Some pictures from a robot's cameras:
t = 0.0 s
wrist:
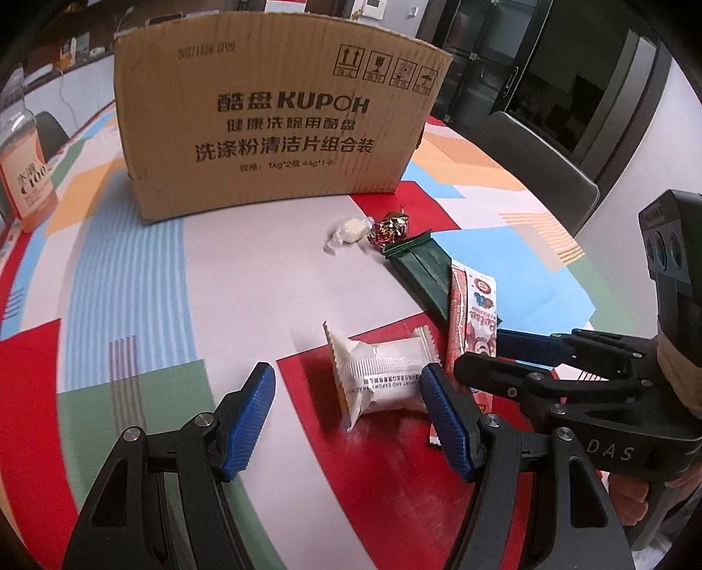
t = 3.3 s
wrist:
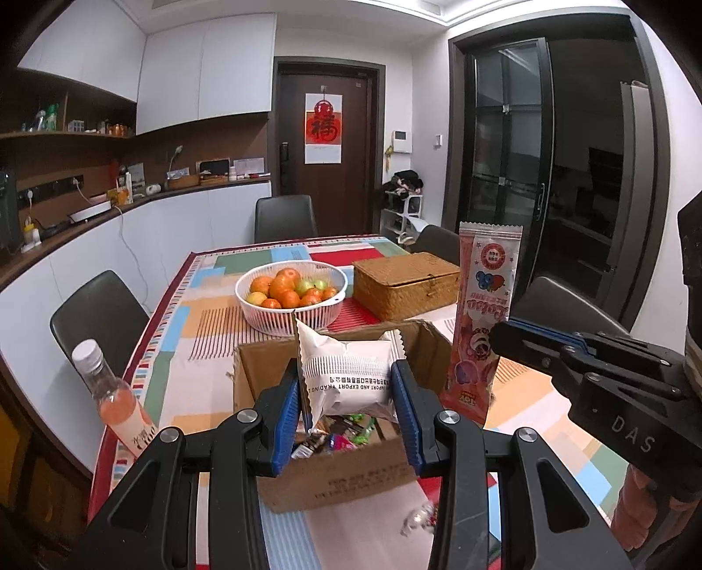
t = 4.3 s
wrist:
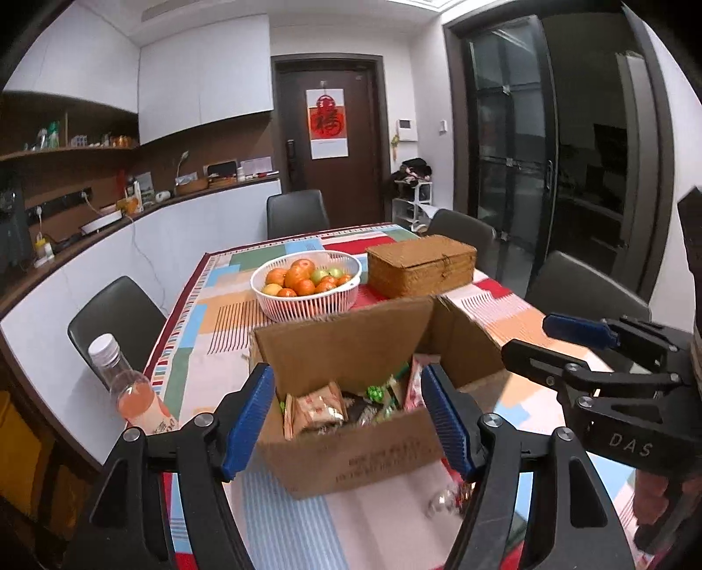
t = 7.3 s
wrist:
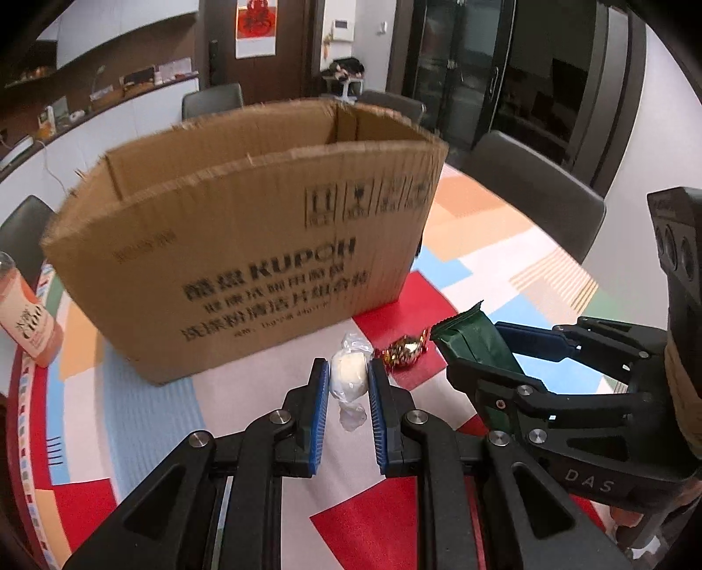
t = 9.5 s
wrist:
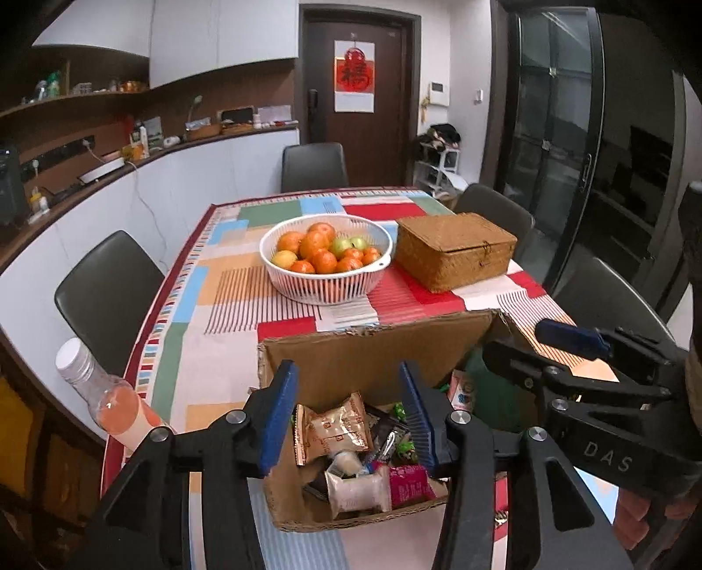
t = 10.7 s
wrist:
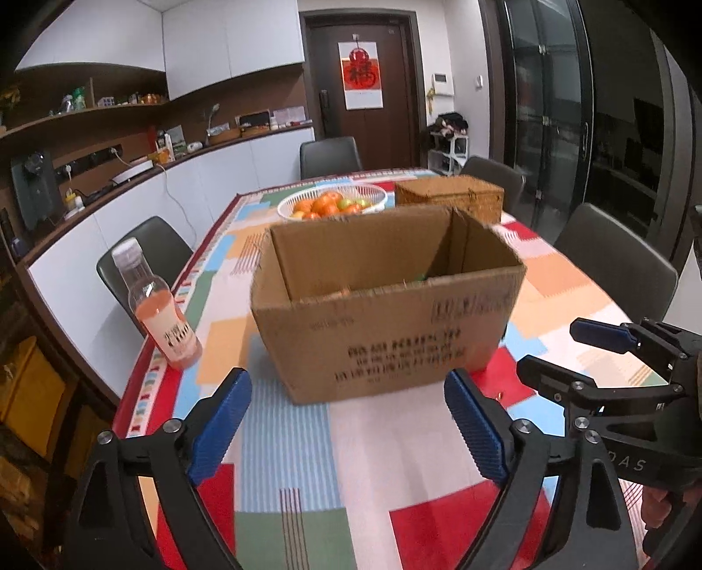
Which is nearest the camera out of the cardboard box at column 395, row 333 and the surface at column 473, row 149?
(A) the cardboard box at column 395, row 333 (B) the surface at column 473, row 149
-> A
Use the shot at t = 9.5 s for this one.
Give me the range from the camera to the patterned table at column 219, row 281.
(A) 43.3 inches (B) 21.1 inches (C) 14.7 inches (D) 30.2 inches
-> B
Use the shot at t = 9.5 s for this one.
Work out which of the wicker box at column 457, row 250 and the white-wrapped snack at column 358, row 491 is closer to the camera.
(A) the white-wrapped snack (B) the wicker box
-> A
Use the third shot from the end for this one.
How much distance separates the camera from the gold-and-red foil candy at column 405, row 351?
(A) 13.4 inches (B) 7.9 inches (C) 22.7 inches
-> B
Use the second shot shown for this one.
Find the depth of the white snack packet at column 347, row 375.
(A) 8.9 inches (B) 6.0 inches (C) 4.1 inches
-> C
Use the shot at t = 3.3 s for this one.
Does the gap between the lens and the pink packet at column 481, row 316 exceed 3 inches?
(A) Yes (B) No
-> A
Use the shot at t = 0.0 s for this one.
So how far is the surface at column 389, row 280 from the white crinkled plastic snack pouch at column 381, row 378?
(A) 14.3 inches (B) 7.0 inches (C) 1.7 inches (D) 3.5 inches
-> D
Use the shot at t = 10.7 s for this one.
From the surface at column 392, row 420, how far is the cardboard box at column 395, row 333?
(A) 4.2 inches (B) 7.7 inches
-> A
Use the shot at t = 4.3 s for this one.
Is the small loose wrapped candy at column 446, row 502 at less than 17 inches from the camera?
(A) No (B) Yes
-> B
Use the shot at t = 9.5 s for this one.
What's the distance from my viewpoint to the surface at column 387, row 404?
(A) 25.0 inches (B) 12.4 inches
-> B
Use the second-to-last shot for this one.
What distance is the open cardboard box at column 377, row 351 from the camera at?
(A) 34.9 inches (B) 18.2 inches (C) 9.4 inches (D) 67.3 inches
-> C
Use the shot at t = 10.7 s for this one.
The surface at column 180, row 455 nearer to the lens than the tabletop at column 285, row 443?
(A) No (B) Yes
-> B
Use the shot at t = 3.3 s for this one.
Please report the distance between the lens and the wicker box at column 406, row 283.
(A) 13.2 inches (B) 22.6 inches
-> B
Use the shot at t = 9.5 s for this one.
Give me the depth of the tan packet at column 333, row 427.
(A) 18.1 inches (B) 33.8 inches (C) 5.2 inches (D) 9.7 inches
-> D
